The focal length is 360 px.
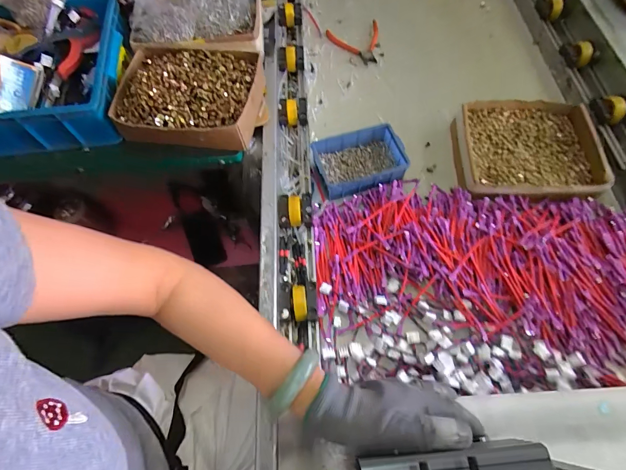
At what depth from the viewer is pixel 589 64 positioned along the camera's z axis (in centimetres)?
65.4

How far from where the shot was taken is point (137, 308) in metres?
0.324

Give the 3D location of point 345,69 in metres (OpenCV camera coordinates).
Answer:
(0.068, -0.349, 0.752)

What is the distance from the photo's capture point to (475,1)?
82.2 centimetres

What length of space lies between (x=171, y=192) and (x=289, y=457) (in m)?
0.737

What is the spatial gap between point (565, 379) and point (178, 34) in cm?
78.3

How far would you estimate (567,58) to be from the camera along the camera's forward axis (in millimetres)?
673

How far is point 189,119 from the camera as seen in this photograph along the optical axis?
53.6 centimetres

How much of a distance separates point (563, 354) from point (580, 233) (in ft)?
0.588

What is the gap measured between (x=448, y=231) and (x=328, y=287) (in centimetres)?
20.6

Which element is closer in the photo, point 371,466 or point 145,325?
point 371,466

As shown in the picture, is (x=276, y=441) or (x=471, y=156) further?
(x=471, y=156)

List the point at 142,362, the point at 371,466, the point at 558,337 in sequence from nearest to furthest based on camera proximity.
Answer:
the point at 371,466
the point at 558,337
the point at 142,362

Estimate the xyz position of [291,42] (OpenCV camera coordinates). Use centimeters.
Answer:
(-4.6, -41.4, 76.7)

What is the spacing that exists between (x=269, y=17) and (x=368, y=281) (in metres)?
0.587

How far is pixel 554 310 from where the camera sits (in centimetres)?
48.9

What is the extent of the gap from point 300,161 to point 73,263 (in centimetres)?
40.7

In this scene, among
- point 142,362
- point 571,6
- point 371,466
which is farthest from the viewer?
point 571,6

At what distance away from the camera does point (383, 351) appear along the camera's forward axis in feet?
1.581

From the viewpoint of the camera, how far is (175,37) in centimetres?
62.2

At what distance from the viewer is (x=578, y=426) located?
1.254 ft

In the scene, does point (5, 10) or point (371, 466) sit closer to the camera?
point (371, 466)

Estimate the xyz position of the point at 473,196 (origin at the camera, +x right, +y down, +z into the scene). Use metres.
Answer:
(0.257, -0.061, 0.571)
